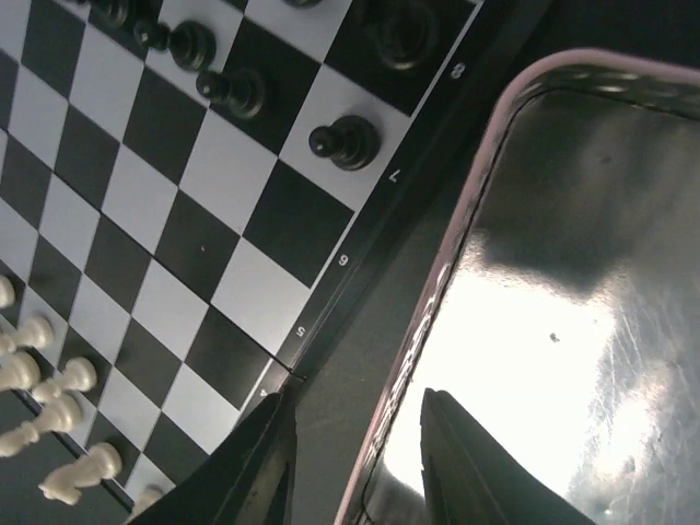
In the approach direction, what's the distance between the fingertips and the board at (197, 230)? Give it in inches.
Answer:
2.9
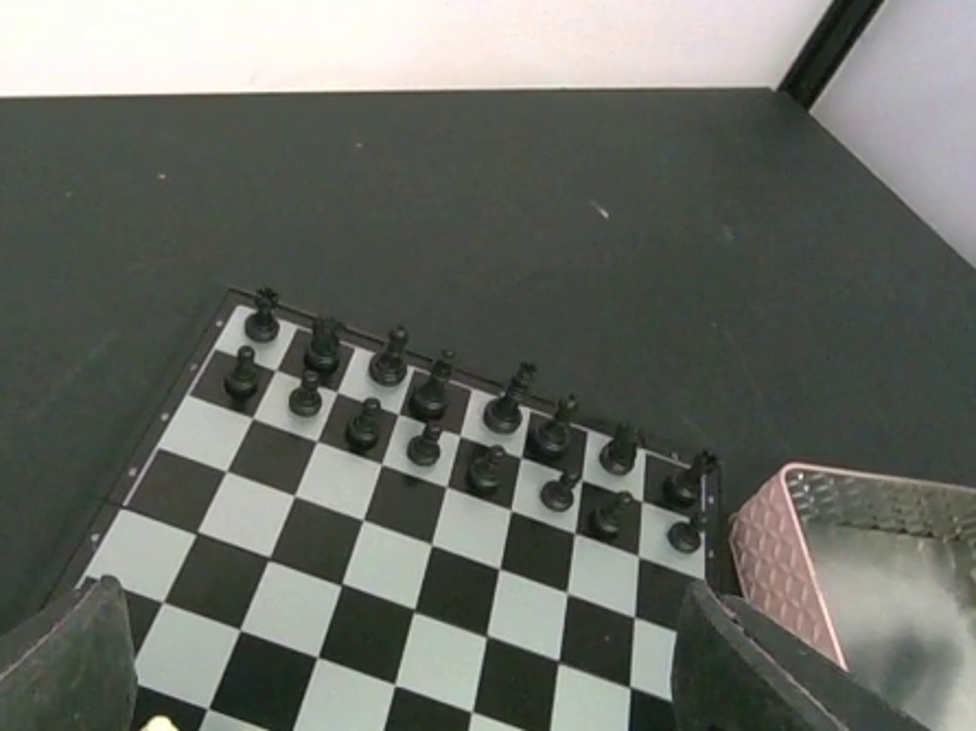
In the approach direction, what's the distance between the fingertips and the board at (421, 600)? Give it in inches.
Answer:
7.9
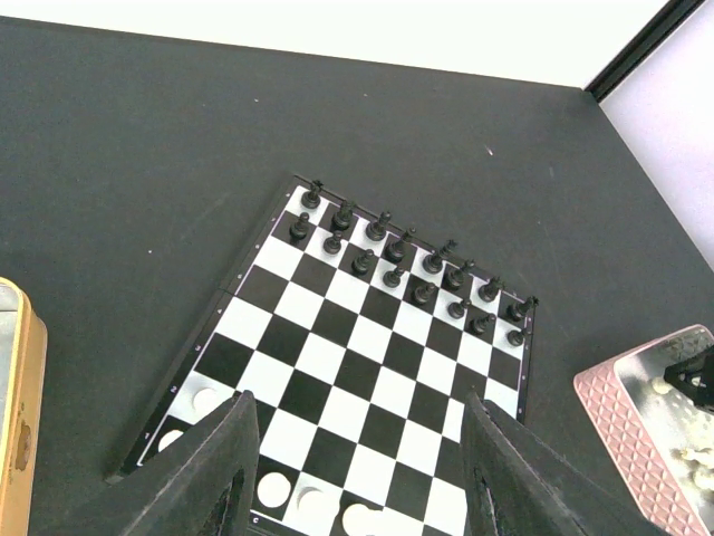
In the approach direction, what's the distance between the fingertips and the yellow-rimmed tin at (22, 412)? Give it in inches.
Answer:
4.2
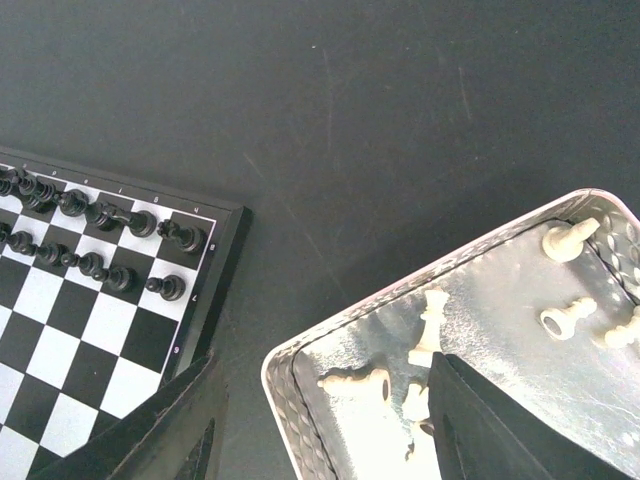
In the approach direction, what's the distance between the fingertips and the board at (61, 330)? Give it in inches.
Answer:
4.9
